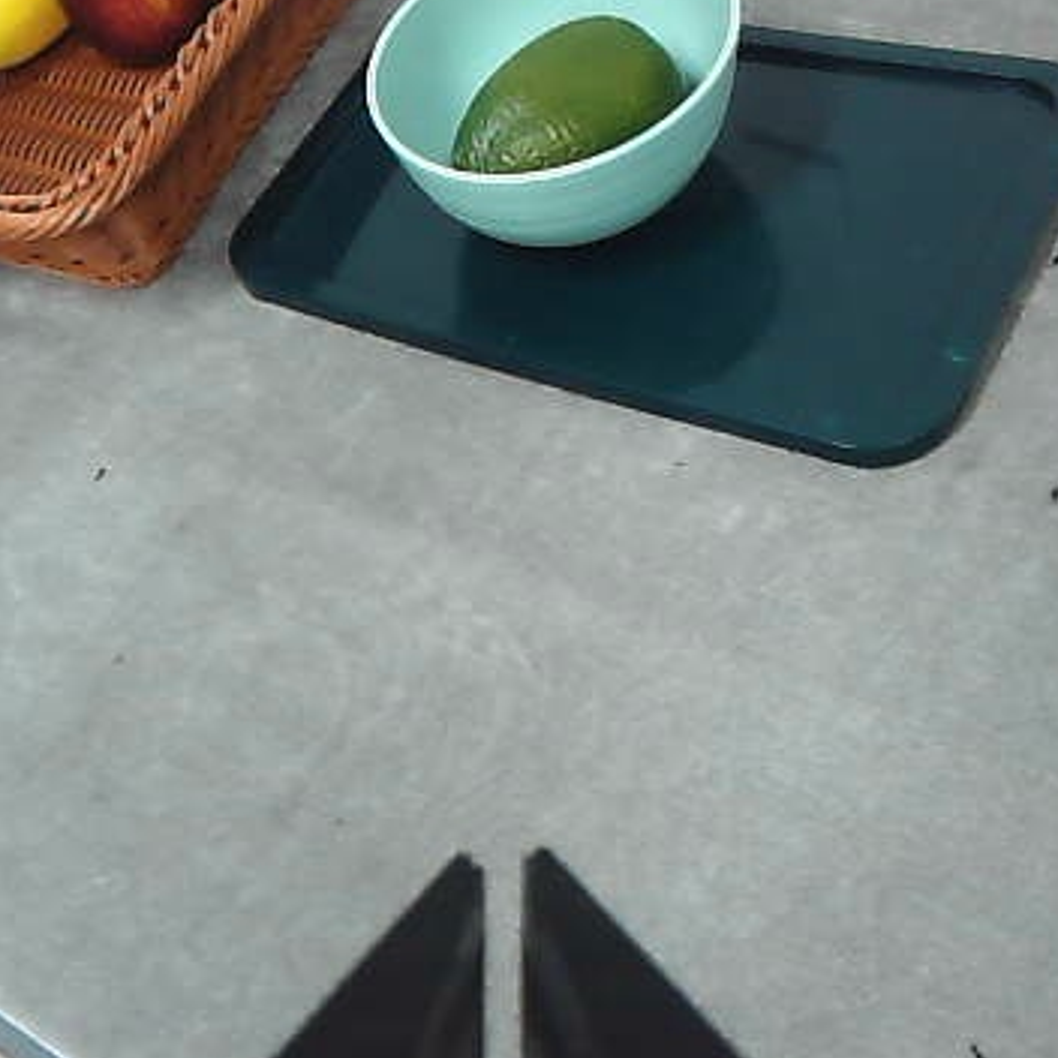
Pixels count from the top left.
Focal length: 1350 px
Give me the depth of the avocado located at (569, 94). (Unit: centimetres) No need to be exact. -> 42 cm
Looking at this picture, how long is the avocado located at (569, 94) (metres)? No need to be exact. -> 0.07 m
